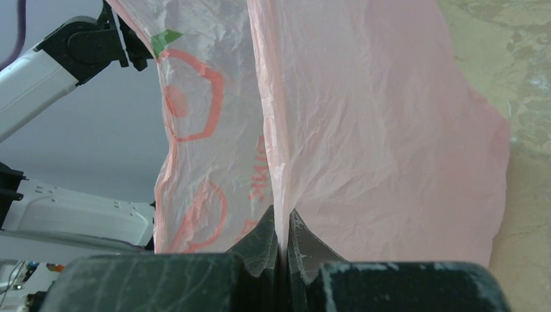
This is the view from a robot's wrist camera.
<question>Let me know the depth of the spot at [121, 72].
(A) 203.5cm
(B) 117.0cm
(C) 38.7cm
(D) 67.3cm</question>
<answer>D</answer>
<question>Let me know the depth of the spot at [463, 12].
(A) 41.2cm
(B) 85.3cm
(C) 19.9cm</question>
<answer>A</answer>
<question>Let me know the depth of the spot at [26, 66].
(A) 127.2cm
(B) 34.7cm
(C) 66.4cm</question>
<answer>B</answer>
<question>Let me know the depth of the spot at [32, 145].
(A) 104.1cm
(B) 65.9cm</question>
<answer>B</answer>
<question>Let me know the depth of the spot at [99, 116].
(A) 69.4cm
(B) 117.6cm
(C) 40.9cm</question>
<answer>A</answer>
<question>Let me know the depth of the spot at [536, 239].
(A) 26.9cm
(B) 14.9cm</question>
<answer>A</answer>
